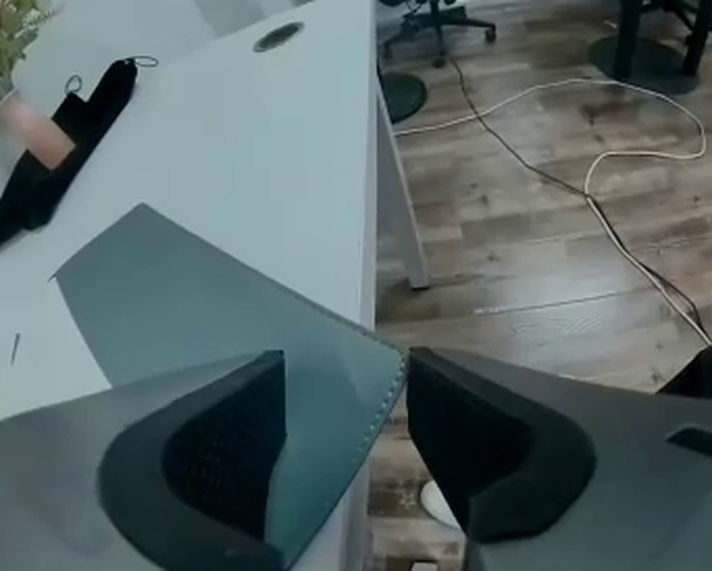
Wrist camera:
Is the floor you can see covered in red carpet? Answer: No, the floor has a wood-plank look.
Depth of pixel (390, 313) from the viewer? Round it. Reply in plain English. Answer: The z-distance from the camera to pixel (390, 313) is 36 inches.
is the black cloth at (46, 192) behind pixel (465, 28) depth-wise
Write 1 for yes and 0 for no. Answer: 0
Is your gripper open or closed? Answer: It is open.
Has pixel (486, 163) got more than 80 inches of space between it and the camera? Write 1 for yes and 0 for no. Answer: 0
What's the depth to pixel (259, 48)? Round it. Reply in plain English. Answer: Along the camera's viewing axis, pixel (259, 48) is 11 inches out.
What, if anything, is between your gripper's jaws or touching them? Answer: A flat grey-green sheet with a stitched-looking edge reaches between the jaws, but I can't tell whether they are touching it.
